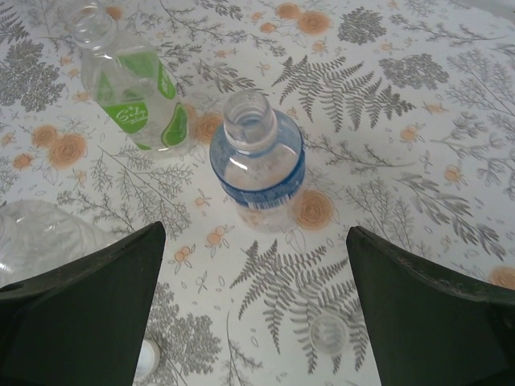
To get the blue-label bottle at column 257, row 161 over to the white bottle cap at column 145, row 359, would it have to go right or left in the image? Left.
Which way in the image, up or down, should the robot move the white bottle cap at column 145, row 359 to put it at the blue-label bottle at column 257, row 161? Up.
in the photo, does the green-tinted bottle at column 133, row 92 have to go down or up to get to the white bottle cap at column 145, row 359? Down.
